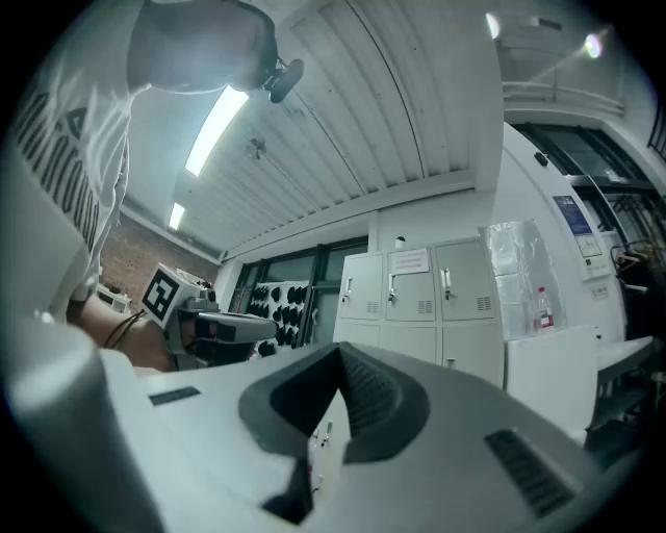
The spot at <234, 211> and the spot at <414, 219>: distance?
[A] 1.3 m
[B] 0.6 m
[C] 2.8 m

C

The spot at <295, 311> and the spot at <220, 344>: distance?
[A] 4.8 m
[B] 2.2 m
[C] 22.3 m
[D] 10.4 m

B

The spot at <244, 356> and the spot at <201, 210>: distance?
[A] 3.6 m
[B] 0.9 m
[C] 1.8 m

A

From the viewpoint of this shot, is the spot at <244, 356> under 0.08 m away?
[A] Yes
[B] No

B

